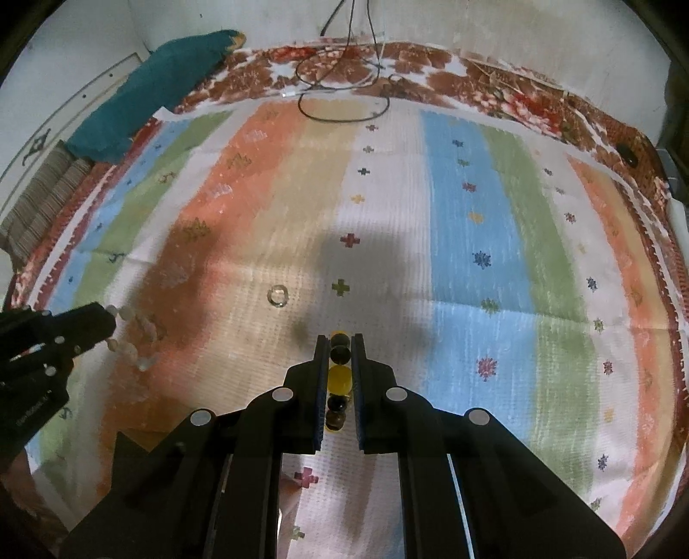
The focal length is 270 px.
Question: What is the distance between the camera and pixel 501,136 (centimeters)? A rough figure will do. Say it as you would aloud.
Answer: thirty-nine centimetres

Question: depth from camera for pixel 423,139
(in centimeters) A rough figure will do. Say it as you would aloud.
Answer: thirty-six centimetres

Question: Where along the depth axis is pixel 143,259, counting from the camera (centimeters)? A rough figure will do. Say it as you would aloud.
Answer: twenty-seven centimetres

Question: which is nearer, pixel 522,204 or pixel 216,147
Answer: pixel 522,204

Question: Which object has the greater depth, pixel 515,222 or pixel 505,310?
Answer: pixel 515,222

